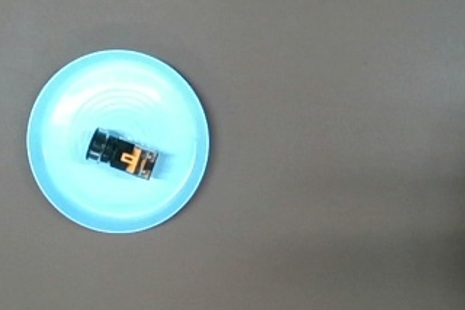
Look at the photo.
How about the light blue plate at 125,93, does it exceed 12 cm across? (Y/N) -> Y.
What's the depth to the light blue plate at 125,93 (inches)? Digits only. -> 22.7
